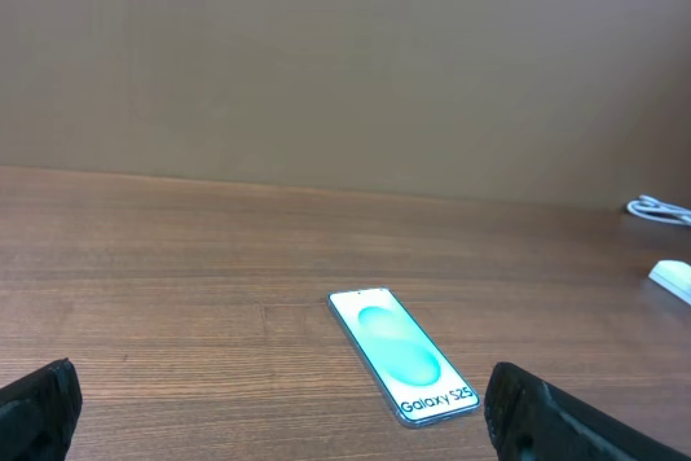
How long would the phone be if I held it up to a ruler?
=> About 14.2 centimetres
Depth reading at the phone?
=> About 31.6 centimetres
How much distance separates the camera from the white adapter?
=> About 53.0 centimetres
